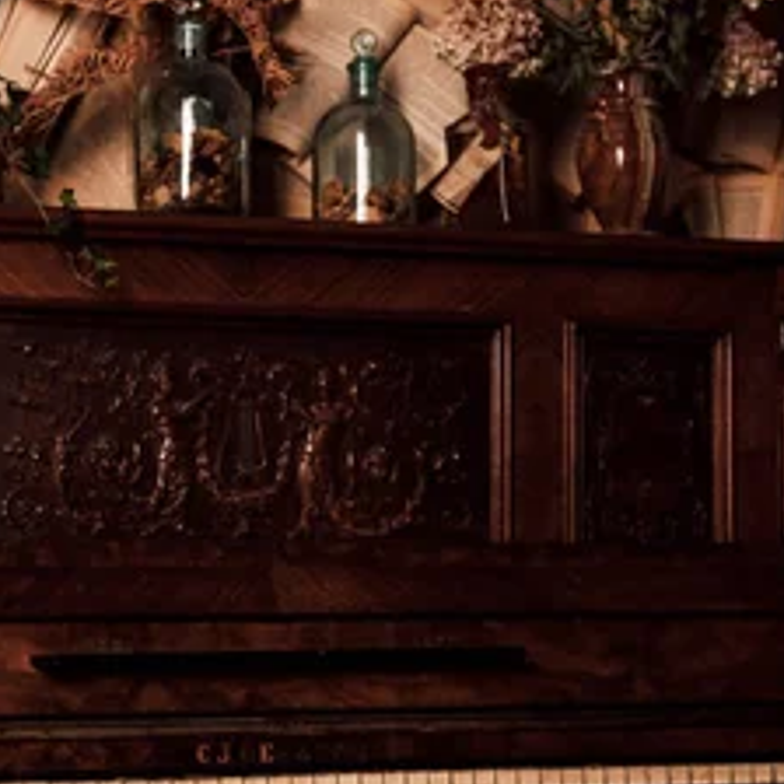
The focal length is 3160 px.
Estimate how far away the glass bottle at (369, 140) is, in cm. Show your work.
Opposite edges: (363, 32), (363, 225)
Real span ~ 27.2 cm
Span in pixels = 225 - 32 = 193 px
Distance from the camera = focal length * real span / span in pixels = 3160 * 27.2 / 193 = 445.3 cm
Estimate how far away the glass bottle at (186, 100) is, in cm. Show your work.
Opposite edges: (198, 11), (190, 212)
Real span ~ 27.6 cm
Span in pixels = sqrt((198 - 190)**2 + (212 - 11)**2) = 201 px
Distance from the camera = focal length * real span / span in pixels = 3160 * 27.6 / 201 = 433.9 cm
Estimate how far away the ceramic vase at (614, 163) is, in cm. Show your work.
Opposite edges: (619, 72), (619, 234)
Real span ~ 23.2 cm
Span in pixels = 234 - 72 = 162 px
Distance from the camera = focal length * real span / span in pixels = 3160 * 23.2 / 162 = 452.5 cm
